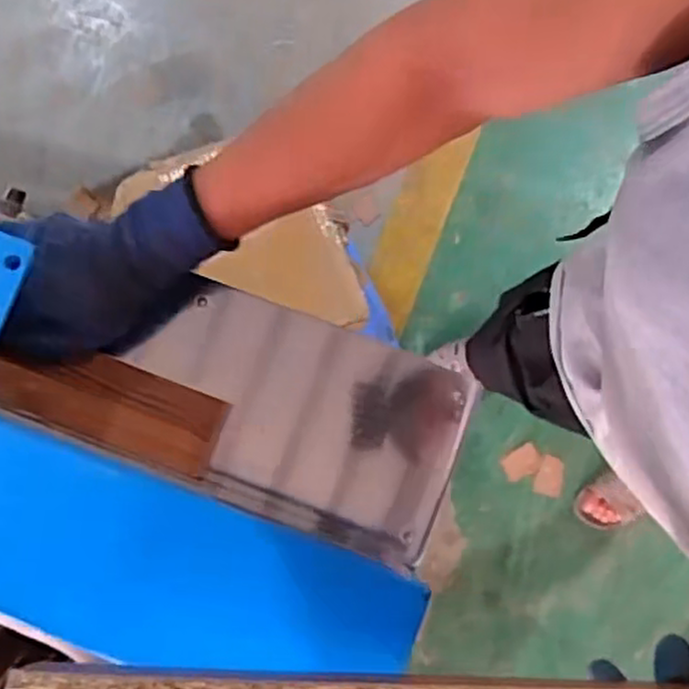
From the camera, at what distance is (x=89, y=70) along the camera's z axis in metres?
1.617

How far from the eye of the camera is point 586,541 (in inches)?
56.42

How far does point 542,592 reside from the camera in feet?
4.623

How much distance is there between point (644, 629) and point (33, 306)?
1.335 metres

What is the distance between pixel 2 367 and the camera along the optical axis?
1.699 feet

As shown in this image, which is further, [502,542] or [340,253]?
[502,542]

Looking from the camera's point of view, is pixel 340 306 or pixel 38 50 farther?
pixel 38 50

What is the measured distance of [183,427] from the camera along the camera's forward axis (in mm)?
507

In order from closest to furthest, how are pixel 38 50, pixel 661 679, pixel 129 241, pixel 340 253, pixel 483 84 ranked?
pixel 483 84, pixel 661 679, pixel 129 241, pixel 340 253, pixel 38 50

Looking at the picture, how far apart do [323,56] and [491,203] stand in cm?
51.7

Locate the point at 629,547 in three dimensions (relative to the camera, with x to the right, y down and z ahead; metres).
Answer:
(0.556, 0.396, 1.432)

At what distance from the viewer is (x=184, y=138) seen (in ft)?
5.148

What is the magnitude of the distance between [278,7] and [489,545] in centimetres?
121.8

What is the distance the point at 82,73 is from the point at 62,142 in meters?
0.158

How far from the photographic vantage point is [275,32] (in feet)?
5.340

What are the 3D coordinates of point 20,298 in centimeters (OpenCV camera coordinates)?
(-20.6, -3.0, 46.8)

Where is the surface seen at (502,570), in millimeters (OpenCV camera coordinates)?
(303, 432, 1407)

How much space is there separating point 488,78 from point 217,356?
4.218ft

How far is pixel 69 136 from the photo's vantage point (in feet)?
5.415

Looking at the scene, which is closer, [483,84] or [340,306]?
[483,84]

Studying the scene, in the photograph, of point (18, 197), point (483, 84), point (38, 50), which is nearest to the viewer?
point (483, 84)

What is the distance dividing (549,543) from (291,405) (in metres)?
0.612

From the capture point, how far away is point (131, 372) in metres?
0.516
